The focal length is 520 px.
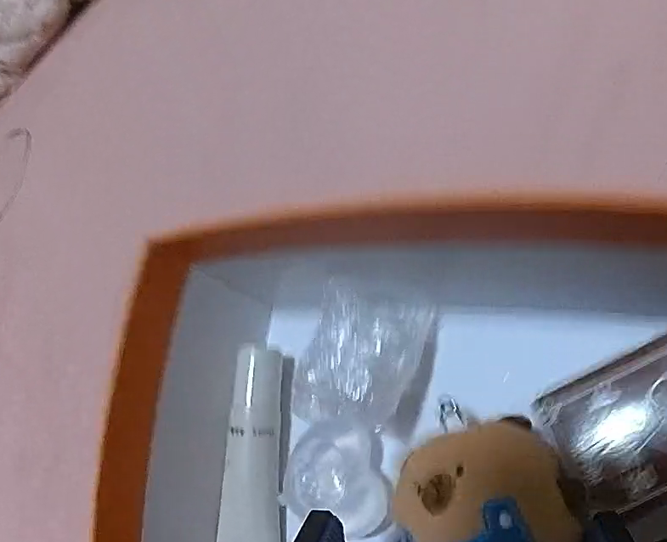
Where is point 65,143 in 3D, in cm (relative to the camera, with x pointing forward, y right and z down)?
(42.8, -24.9, -12.8)

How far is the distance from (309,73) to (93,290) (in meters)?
0.168

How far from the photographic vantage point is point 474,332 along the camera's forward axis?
0.494ft

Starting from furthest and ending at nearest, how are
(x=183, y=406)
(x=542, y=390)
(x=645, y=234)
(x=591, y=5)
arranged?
(x=591, y=5) > (x=183, y=406) > (x=542, y=390) > (x=645, y=234)

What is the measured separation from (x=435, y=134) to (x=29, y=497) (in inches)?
11.90

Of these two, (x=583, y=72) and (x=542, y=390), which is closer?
(x=542, y=390)

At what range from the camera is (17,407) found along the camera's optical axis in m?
0.308

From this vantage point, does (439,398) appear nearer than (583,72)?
Yes

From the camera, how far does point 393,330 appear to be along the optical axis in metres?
0.158

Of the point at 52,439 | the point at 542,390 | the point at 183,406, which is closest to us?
the point at 542,390

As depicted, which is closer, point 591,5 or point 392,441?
point 392,441

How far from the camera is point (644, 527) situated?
0.336 feet

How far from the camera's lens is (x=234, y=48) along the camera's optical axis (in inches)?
12.18

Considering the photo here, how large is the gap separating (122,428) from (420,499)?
0.280 ft

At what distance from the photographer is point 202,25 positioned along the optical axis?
35.9 cm

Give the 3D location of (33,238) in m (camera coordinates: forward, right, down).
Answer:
(0.386, -0.251, -0.041)

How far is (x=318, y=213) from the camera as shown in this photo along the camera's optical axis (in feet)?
0.414

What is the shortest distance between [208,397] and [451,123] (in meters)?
0.129

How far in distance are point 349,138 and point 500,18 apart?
84 mm

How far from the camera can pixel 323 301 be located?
0.567ft

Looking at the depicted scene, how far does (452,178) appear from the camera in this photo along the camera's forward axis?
7.05 inches

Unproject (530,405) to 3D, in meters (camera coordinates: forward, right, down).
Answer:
(0.131, 0.053, 0.036)

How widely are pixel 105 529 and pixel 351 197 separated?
5.58 inches
